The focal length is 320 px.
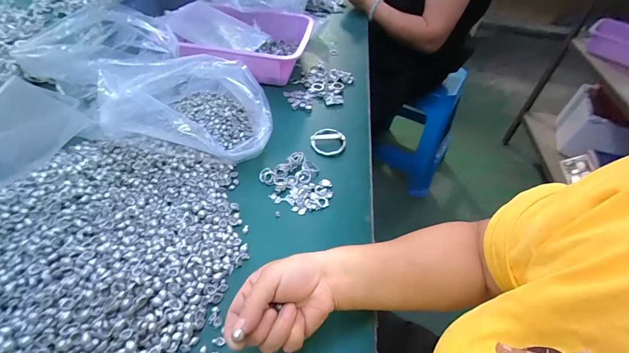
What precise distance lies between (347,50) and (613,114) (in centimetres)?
101.9

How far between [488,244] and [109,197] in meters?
0.453

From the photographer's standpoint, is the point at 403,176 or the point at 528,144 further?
the point at 528,144

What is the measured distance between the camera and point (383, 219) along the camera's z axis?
1.384m

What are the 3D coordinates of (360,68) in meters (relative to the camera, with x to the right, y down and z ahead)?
(0.100, -0.235, 0.705)

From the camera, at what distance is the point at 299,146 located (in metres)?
0.545

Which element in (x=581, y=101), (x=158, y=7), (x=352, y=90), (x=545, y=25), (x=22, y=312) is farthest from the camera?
(x=545, y=25)

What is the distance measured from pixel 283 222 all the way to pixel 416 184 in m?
1.052

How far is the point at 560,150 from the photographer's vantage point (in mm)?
1252

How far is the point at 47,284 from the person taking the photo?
336 mm

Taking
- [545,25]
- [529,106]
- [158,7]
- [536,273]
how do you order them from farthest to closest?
[545,25], [529,106], [158,7], [536,273]

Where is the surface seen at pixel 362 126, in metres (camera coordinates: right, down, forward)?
(0.090, -0.093, 0.600)

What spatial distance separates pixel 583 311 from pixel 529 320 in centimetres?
3.3

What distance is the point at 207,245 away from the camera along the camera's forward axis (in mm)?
398

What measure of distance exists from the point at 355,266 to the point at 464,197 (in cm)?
123.1

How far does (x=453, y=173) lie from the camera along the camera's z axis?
1497 mm

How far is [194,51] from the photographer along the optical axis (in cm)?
61.5

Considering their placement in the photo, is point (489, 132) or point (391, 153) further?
point (489, 132)

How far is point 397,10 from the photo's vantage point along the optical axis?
0.824 metres

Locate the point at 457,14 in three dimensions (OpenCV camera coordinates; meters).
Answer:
(0.375, -0.425, 0.850)

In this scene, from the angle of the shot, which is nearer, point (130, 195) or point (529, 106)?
point (130, 195)

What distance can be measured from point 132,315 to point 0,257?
163 millimetres

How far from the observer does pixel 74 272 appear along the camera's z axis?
1.136 ft
